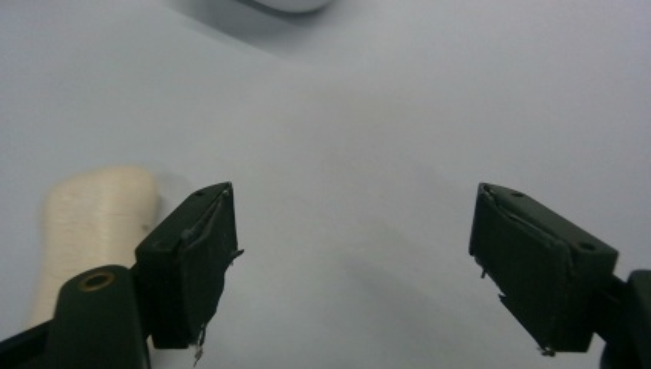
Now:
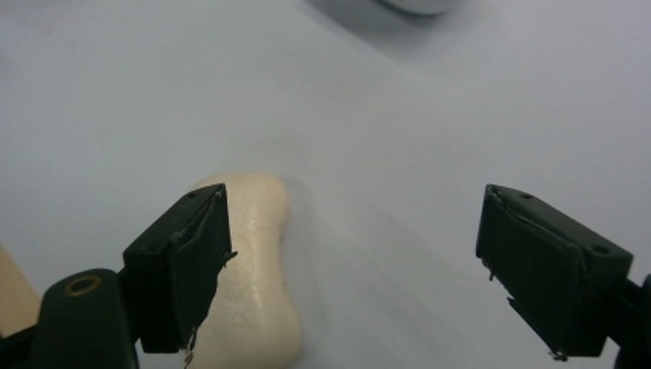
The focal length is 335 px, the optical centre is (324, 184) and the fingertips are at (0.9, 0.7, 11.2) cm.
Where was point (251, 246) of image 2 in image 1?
[99, 232]
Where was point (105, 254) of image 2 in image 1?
out of view
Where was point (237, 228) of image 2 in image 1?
[84, 215]
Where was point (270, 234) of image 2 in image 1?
[126, 220]
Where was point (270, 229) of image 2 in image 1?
[126, 215]
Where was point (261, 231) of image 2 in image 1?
[112, 217]
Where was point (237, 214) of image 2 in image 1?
[85, 202]
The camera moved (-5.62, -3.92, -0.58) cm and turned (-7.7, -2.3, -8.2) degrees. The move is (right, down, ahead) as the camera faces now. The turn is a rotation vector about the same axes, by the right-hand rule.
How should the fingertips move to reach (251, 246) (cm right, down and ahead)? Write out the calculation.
Match in image 1: (99, 232)
Lens distortion: small
Corrected for the turn = (99, 232) rotated by (7.7, 2.3, 8.2) degrees = (118, 156)
Parallax in x = 118 − 251 = -133 px
Pixels from centre = 118 − 324 = -206 px
Depth = (focal length × move right − pixels from centre × move ahead) / parallax = (335 × (-5.62) − (-206) × (-0.58)) / (-133) = (-1882.7 − 119.48) / (-133) = -2002.18 / (-133) = 15.1 cm
Right of the camera = (x − centre x) × depth / focal length = (251 − 324) × 15.1 / 335 = -3.3 cm
Down from the camera = (y − centre y) × depth / focal length = (246 − 184) × 15.1 / 335 = 2.8 cm
From the fingertips = (right, down, depth) − fingertips = (-3.3, 2.8, 15.1) − (0.9, 0.7, 11.2) = (-4.2, 2.1, 3.9) cm
Between the fingers? no
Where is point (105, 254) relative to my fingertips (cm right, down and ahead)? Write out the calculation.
Match in image 1: out of view, so can't triangulate
Depth by eye ≈ 17.6 cm
Right of the camera ≈ -11.7 cm
Down from the camera ≈ 3.7 cm
From the fingertips = (right, down, depth) − fingertips = (-11.7, 3.7, 17.6) − (0.9, 0.7, 11.2) = (-12.6, 3.0, 6.4) cm
Between the fingers? no
